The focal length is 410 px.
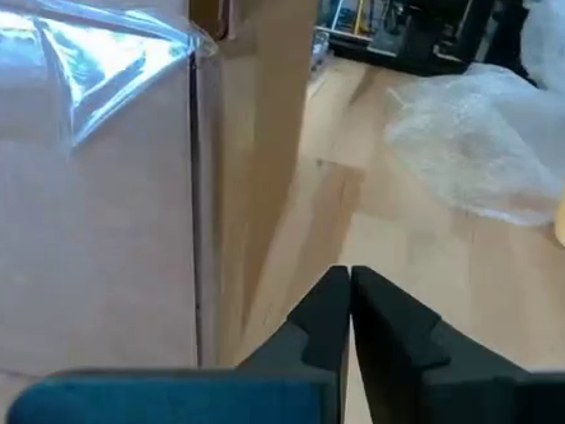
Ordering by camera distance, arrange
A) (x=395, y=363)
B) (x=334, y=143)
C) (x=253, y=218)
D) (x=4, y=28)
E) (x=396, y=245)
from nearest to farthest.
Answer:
1. (x=395, y=363)
2. (x=4, y=28)
3. (x=253, y=218)
4. (x=396, y=245)
5. (x=334, y=143)

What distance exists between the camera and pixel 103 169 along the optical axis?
0.124 m

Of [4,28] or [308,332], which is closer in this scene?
[308,332]

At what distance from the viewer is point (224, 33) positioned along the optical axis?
0.338 ft

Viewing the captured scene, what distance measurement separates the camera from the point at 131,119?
0.365 ft

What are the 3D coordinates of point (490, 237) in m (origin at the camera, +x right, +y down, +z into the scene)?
(0.158, 0.019, 0.300)

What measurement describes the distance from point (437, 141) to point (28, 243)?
37.0cm

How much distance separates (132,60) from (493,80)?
0.547 m

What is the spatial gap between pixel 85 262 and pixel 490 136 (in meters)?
0.417

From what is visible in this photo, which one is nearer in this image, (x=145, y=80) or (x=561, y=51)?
(x=145, y=80)

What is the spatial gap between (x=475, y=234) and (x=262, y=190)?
187mm

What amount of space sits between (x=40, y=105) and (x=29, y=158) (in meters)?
0.020

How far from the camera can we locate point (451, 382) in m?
0.048

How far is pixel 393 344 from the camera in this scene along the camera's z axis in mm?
68

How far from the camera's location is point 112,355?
182 millimetres

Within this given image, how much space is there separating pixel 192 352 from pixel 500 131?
41.5 cm

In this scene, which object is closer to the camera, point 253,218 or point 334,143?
point 253,218

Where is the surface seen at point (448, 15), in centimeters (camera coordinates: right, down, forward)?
(26.8, -31.6, 64.2)

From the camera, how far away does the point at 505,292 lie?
0.258 m

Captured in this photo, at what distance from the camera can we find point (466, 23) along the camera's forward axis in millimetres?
648

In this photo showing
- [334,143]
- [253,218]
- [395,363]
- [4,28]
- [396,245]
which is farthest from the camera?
[334,143]

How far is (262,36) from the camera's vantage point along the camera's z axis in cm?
13.9

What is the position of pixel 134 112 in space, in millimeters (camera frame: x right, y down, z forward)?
(-38, -26, 110)
